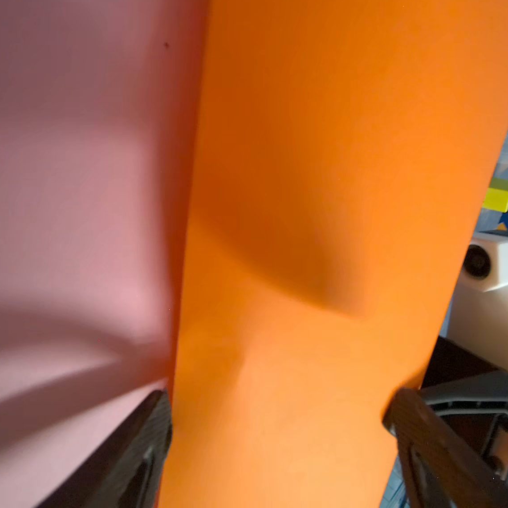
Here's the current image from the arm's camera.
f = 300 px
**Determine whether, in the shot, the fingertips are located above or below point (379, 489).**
above

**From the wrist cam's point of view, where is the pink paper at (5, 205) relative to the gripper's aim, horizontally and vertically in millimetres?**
left: 58 mm; up: 65 mm

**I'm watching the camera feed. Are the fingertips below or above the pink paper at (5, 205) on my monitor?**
below

